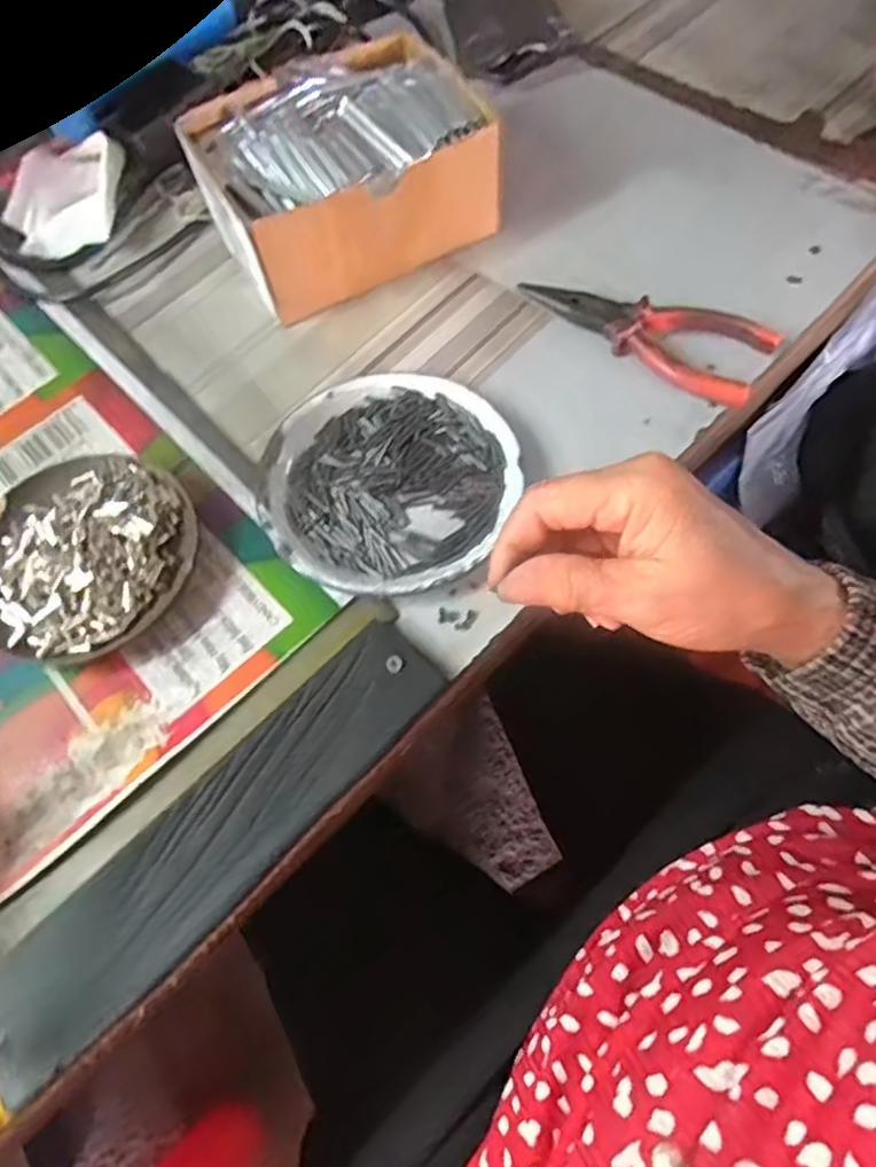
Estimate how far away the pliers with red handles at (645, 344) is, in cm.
40.8
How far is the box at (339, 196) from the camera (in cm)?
44.4
